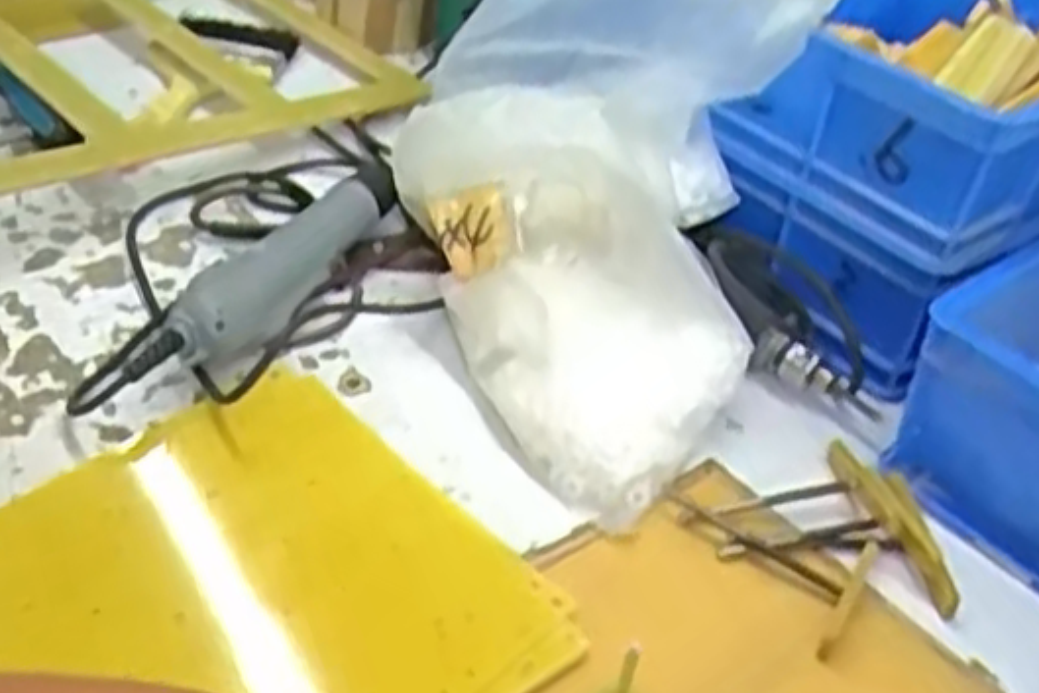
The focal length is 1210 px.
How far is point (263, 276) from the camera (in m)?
0.62
